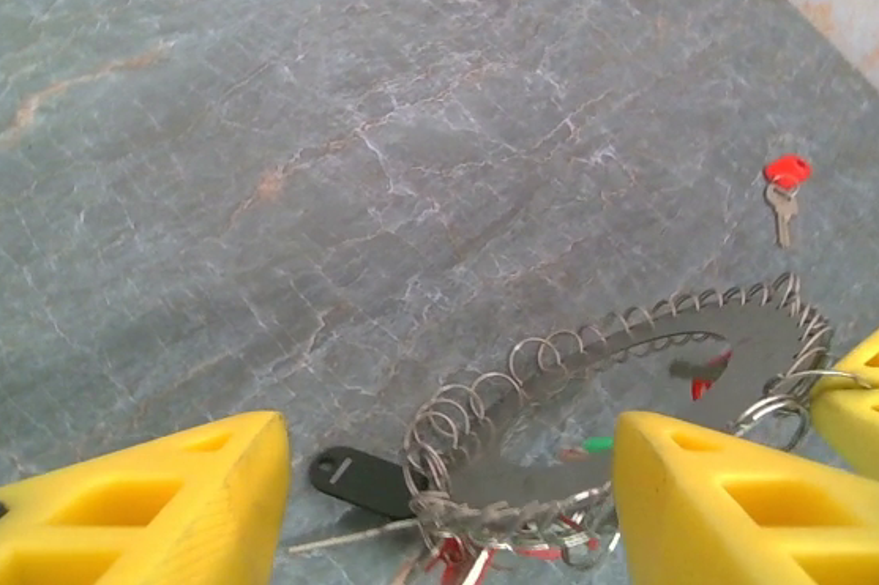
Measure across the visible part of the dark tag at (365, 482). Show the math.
Actual size ≈ 1.9 cm
Edge pixels: (355, 506), (376, 456)
Size in pixels = √((376 − 355)² + (506 − 456)²) = 54 px
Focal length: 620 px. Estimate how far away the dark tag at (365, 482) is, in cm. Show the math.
Depth = focal length × actual size ÷ size in pixels = 620 × 1.9 ÷ 54 = 21.8 cm
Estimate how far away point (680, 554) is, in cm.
6.9
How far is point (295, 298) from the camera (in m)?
0.273
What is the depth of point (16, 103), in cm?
28.4
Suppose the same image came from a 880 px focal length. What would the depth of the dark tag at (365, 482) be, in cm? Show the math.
Depth = focal length × actual size ÷ size in pixels = 880 × 1.9 ÷ 54 = 31.0 cm
